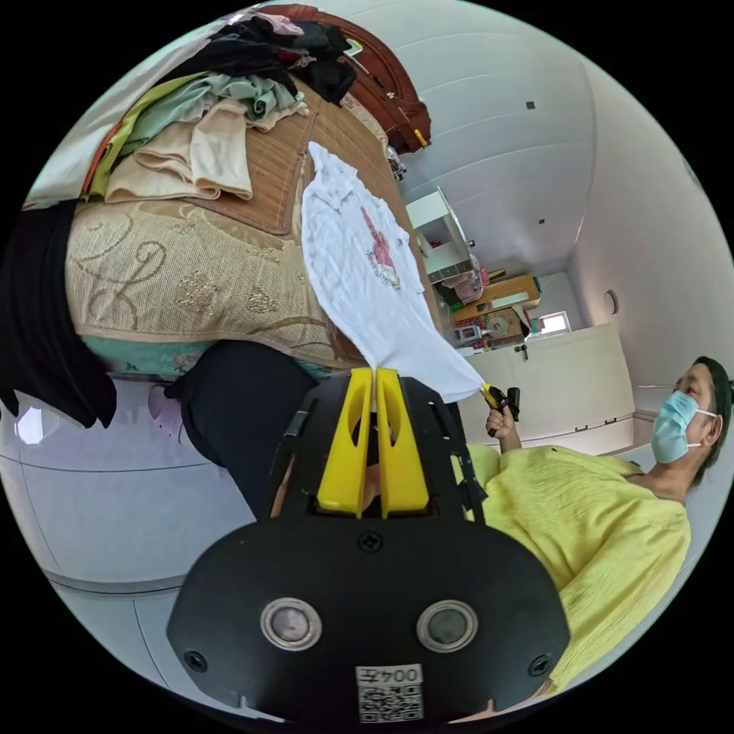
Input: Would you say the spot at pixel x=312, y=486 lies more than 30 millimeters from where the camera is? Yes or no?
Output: yes
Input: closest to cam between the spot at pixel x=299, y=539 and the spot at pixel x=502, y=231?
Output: The spot at pixel x=299, y=539 sits closer.
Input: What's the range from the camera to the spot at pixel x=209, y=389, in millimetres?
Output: It's 200 millimeters away.
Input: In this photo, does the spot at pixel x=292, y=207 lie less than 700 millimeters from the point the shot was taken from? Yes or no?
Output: yes
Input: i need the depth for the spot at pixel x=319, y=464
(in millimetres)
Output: About 70 millimeters.
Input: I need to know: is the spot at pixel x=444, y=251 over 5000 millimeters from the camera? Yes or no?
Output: no
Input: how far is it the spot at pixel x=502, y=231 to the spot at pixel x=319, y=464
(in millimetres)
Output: Around 4168 millimeters, point to point.
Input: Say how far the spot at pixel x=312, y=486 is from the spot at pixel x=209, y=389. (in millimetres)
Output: roughly 211 millimeters
